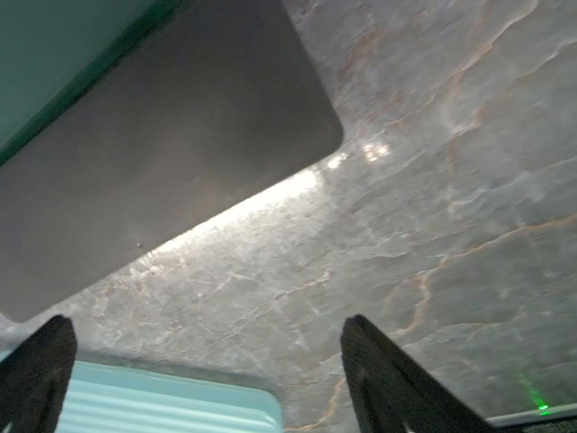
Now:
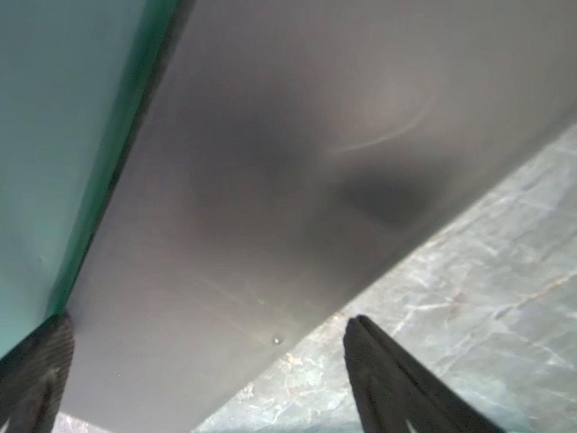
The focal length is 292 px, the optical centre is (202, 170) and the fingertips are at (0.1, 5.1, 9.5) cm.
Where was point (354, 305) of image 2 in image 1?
[198, 259]
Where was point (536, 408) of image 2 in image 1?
[284, 377]
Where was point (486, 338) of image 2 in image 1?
[267, 312]
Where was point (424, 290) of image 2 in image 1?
[241, 263]
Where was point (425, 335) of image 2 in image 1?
[234, 298]
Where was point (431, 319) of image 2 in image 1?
[240, 287]
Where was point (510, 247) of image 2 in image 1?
[292, 251]
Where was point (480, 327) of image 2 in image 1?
[265, 302]
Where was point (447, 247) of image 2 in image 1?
[261, 237]
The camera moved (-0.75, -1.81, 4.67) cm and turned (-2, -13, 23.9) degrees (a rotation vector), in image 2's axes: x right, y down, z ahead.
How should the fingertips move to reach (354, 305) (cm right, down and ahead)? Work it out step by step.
Match in image 1: (198, 259)
Lens distortion: small
Corrected for the turn = (198, 259) rotated by (2, 13, -23.9) degrees = (299, 231)
Shift in y = 231 − 305 = -74 px
Pixels from centre = 231 − 170 = 61 px
Depth = (focal length × move down − pixels from centre × move ahead) / shift = (292 × (-1.81) − 61 × 4.67) / (-74) = (-528.52 − 284.87) / (-74) = -813.39 / (-74) = 11.0 cm
Right of the camera ≈ 5.7 cm
Down from the camera ≈ 4.7 cm
Offset = (right, down, depth) − fingertips = (5.7, 4.7, 11.0) − (0.1, 5.1, 9.5) = (5.6, -0.4, 1.5) cm
Between the fingers? no
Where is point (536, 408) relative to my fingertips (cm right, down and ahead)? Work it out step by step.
Match in image 1: (284, 377)
Lens distortion: small, but non-square pixels can throw off triangulation
Depth by eye ≈ 13.1 cm
Right of the camera ≈ 15.0 cm
Down from the camera ≈ 10.0 cm
Offset = (right, down, depth) − fingertips = (15.0, 10.0, 13.1) − (0.1, 5.1, 9.5) = (14.9, 4.9, 3.6) cm
Between the fingers? no
